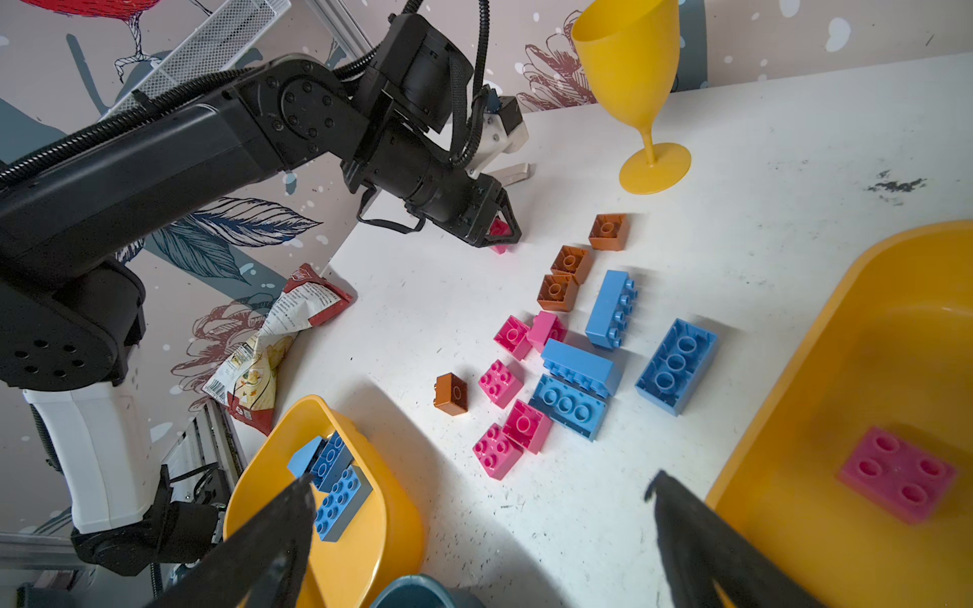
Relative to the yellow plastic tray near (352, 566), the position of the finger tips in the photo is higher.
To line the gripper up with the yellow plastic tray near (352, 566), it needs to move 0.13 m left.
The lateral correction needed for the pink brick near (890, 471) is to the right.
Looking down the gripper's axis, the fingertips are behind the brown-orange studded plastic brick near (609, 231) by 0.28 m.
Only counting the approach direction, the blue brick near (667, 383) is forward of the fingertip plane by 0.15 m.
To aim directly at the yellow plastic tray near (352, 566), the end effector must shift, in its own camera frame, down.
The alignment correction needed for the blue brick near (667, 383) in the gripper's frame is 0.15 m right and 0.09 m down.
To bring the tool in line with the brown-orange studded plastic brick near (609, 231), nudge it right.
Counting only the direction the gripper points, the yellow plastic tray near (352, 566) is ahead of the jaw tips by 0.13 m.
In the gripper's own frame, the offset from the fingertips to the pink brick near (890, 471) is 0.22 m right, 0.07 m down and 0.06 m forward.
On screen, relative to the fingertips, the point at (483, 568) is lower.
